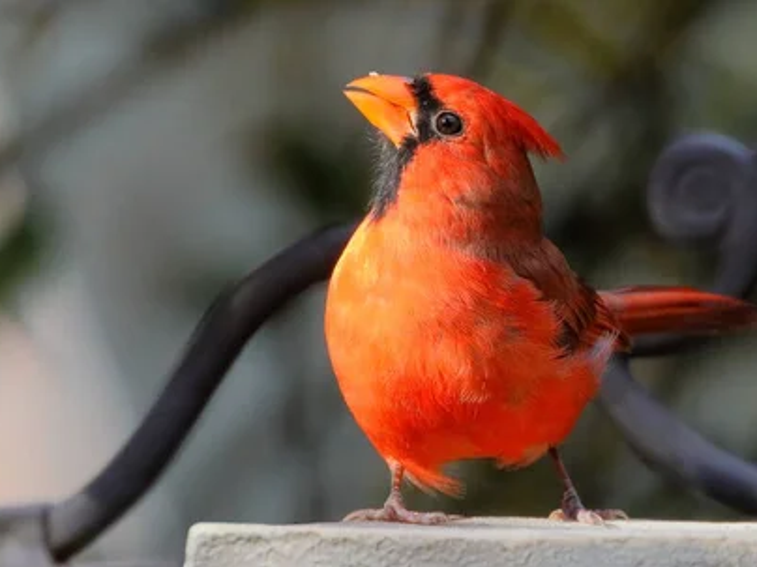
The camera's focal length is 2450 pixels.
Between the curved metal bar at pixel x=64, y=528 and the red cardinal bird, the lens is nearest to the red cardinal bird.
The camera sees the point at x=418, y=169 at a depth of 31.0 in.
Relative to the camera, the point at x=411, y=328 sits at a depth of 29.4 in.
The point at x=439, y=124 sits 31.0 in from the camera.
In this image, the depth of the point at x=345, y=319 is roughly 29.8 in.
